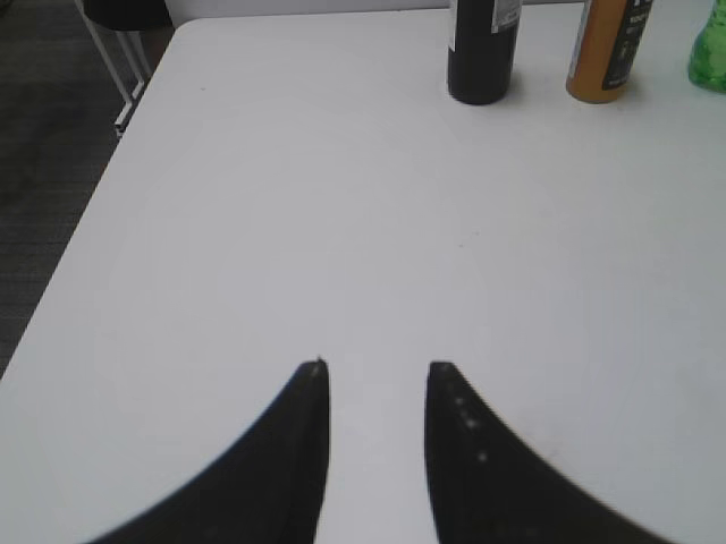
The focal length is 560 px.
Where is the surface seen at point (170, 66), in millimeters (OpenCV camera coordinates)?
(-206, -200, 602)

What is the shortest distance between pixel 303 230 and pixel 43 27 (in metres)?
2.253

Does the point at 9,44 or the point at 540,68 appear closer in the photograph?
the point at 540,68

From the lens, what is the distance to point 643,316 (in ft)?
1.201

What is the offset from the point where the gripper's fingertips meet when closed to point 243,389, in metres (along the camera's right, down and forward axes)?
(-0.078, 0.051, 0.232)

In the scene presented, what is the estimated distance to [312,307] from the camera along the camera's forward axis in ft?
1.274

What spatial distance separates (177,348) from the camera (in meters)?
0.375

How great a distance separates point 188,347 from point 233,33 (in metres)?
0.410

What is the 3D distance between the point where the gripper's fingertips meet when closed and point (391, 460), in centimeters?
21.5

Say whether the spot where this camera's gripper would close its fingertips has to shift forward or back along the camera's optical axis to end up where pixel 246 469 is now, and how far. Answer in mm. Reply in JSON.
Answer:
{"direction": "back", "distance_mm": 43}

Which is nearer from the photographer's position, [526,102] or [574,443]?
[574,443]

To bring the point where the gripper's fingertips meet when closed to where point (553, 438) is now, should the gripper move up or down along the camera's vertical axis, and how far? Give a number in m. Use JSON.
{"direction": "down", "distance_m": 0.070}

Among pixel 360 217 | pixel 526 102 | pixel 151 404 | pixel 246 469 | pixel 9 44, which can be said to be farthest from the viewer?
pixel 9 44

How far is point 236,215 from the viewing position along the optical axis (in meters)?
0.450

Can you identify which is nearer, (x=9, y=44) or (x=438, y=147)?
(x=438, y=147)

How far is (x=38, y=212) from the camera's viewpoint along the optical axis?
1.507 m

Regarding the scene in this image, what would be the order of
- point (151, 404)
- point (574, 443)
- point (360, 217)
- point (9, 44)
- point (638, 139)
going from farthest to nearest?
point (9, 44), point (638, 139), point (360, 217), point (151, 404), point (574, 443)

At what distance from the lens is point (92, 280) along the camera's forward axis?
41.8 cm

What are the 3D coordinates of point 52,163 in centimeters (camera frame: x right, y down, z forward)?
(-89.9, -25.9, 163.0)

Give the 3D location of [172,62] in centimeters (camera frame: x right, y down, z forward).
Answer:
(-20.5, -20.5, 60.7)

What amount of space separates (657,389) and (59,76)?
211.7 centimetres

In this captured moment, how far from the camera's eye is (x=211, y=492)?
71 millimetres

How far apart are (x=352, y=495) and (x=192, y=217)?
25.5cm

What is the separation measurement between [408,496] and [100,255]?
0.292 metres

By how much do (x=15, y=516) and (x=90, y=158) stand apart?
1514mm

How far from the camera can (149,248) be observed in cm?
43.5

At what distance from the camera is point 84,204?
1514 millimetres
